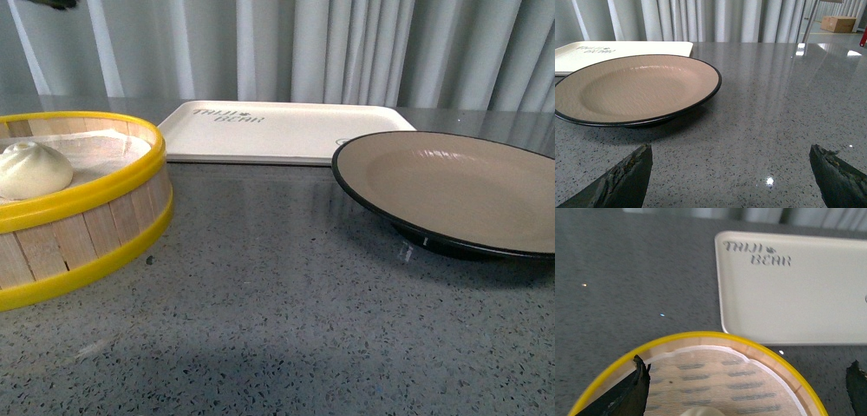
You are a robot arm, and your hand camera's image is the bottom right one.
Measured from the fingertips, the pale woven cloth liner at [713, 381] is 159 mm away.
